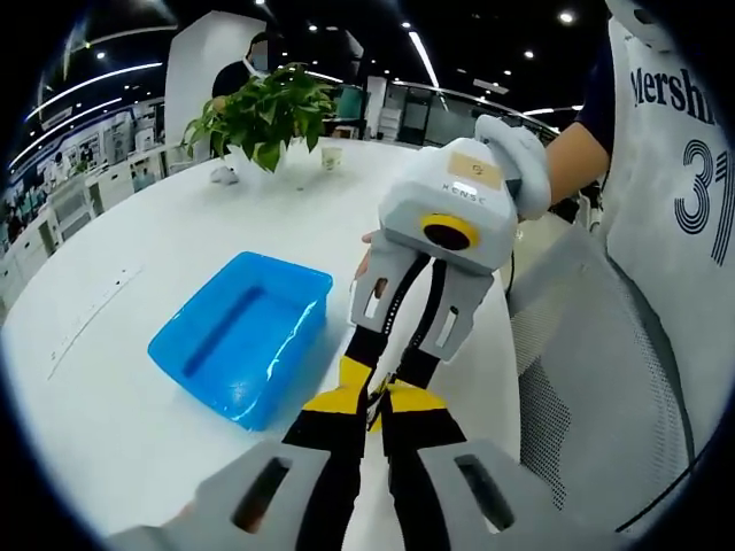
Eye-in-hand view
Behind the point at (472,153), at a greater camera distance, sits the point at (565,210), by 3599 millimeters.
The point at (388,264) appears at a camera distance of 153 millimeters.
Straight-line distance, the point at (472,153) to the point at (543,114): 6782 millimeters.
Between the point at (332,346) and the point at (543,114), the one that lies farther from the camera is the point at (543,114).
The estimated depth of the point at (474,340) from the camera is 265 millimeters.
